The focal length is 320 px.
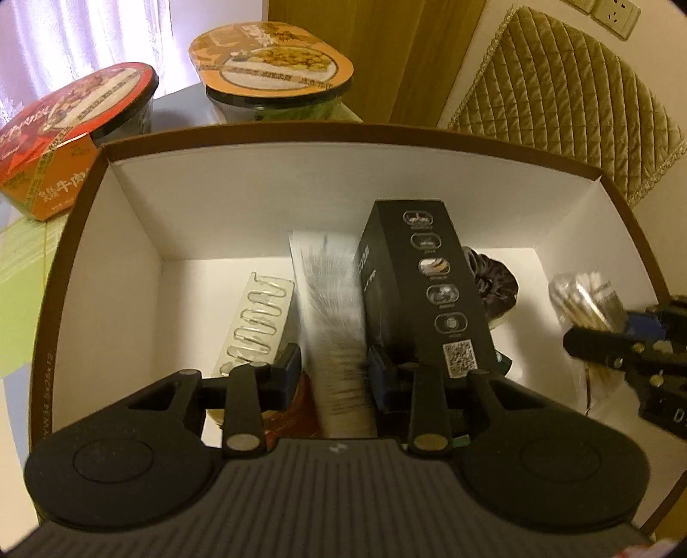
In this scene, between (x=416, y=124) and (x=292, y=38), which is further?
(x=416, y=124)

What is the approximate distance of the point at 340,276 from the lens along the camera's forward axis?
18.4 cm

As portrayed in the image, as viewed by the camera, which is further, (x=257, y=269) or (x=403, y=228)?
(x=257, y=269)

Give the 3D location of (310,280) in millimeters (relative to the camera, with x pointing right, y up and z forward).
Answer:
(-15, -4, 180)

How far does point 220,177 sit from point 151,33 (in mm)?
1092

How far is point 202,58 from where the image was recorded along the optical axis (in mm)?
221

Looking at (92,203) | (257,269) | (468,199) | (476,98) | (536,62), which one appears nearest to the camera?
(92,203)

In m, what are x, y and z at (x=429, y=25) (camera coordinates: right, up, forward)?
(0.175, 0.472, 0.456)

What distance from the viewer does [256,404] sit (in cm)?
7.6

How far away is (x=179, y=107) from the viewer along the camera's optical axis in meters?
0.31

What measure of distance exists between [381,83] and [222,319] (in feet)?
1.78

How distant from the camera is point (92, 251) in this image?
0.11 m

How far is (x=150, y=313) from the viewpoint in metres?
0.18

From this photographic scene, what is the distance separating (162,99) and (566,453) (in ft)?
1.53

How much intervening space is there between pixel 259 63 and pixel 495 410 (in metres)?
0.28

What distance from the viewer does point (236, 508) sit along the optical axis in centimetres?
4.1

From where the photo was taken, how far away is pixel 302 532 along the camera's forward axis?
0.04m
